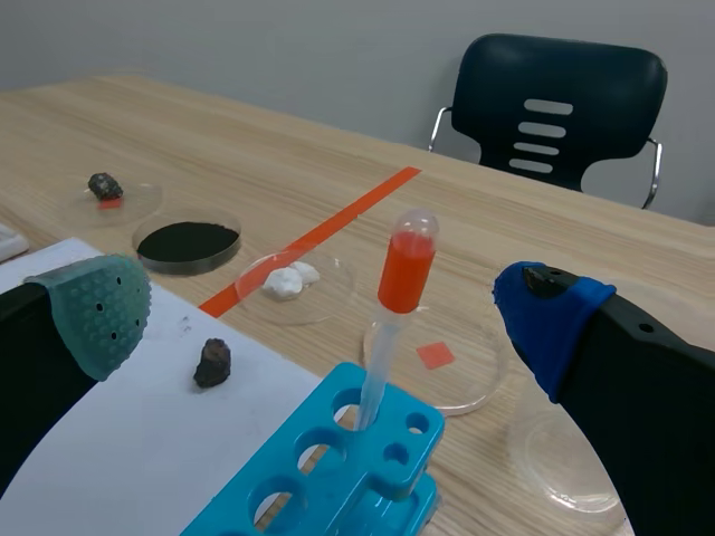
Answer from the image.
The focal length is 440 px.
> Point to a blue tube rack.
[325, 481]
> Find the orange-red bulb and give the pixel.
[404, 269]
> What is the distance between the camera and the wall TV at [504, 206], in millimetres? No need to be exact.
The camera can't see the wall TV from here.
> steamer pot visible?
no
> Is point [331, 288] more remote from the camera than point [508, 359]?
yes
